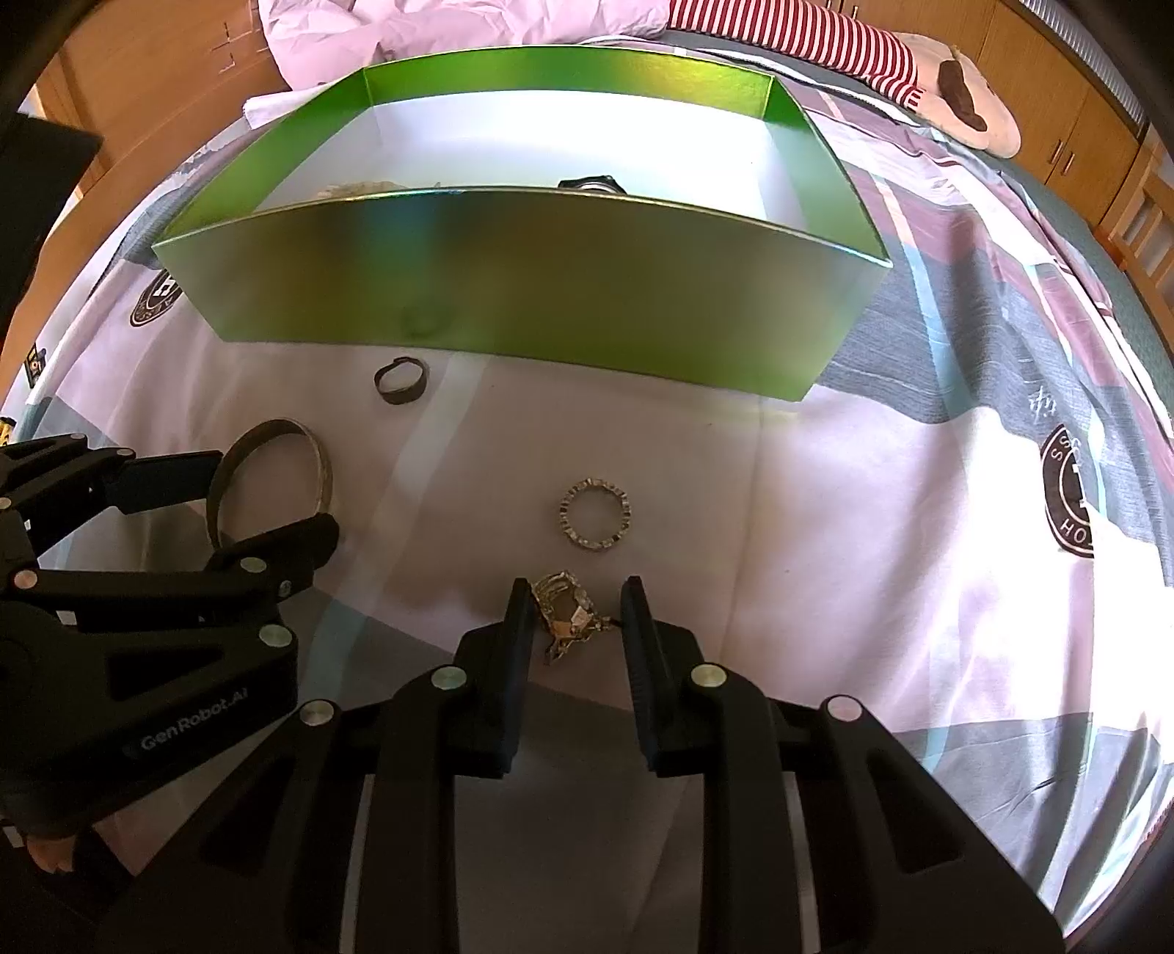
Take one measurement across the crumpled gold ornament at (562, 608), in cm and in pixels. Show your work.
Physical size ≈ 2.0 cm
Edges: (544, 577), (581, 641)
Size in pixels = √((581 − 544)² + (641 − 577)²) = 74 px
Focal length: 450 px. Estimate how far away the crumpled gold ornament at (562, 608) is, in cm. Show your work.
Depth = focal length × physical size / size in pixels = 450 × 2.0 / 74 = 12.2 cm
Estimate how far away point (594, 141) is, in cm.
23.7
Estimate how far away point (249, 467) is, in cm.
14.4
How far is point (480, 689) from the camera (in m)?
0.076
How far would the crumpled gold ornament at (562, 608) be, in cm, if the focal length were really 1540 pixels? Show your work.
Depth = focal length × physical size / size in pixels = 1540 × 2.0 / 74 = 41.6 cm
